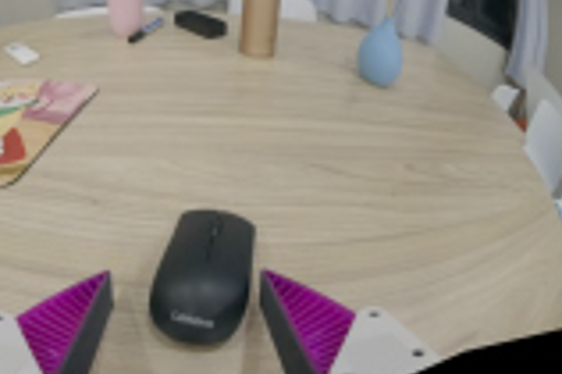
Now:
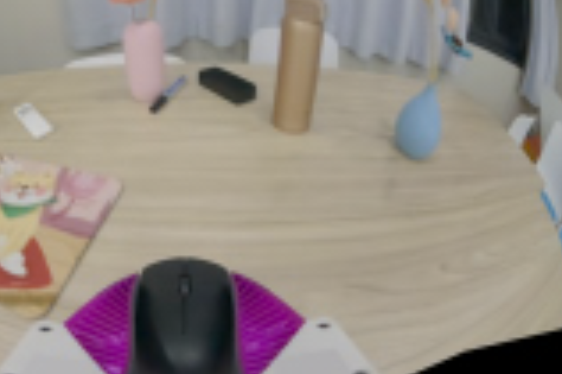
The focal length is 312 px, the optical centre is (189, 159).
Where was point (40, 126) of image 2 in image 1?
[28, 55]
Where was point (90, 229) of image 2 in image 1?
[66, 118]
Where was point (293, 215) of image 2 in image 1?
[252, 110]
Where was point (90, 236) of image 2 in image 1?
[65, 122]
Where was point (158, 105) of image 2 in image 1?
[136, 37]
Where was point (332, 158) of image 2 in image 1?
[294, 77]
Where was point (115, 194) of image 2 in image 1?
[91, 94]
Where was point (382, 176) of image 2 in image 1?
[343, 93]
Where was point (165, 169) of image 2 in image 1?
[137, 78]
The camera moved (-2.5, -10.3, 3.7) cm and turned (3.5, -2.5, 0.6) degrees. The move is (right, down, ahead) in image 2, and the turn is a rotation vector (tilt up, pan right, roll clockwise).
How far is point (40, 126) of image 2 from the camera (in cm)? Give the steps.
Match in image 1: (28, 55)
Lens distortion: too large to triangulate
Depth by eye ≈ 49.3 cm
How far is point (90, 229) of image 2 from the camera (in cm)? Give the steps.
Match in image 1: (66, 118)
Lens distortion: too large to triangulate
Depth by eye ≈ 32.4 cm
